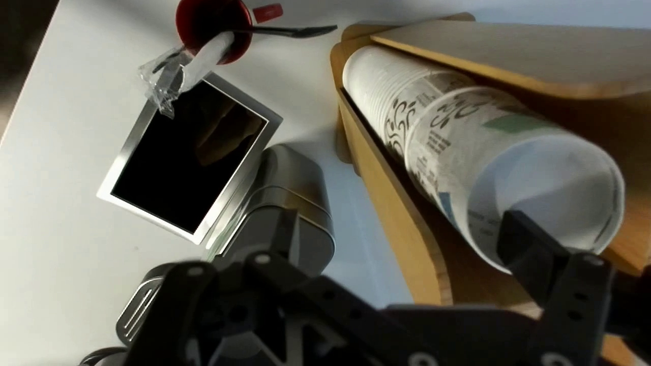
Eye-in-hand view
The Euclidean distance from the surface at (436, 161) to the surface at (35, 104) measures 24.8 in.
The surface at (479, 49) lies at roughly 10.4 in from the camera.
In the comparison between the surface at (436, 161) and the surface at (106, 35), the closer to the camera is the surface at (436, 161).
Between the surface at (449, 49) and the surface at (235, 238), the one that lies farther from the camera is the surface at (235, 238).
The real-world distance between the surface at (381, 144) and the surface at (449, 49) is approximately 3.7 in.
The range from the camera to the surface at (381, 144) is 13.0 in.
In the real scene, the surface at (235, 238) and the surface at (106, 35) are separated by 14.3 in, point to point.
